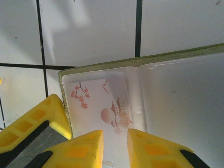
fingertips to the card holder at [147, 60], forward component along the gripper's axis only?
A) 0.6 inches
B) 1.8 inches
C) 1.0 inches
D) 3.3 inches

C)

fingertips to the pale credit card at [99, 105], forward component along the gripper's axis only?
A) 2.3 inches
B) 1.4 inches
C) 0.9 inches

C)

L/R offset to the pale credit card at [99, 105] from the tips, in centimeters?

1.2 centimeters left

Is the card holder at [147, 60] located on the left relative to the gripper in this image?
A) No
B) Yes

A)

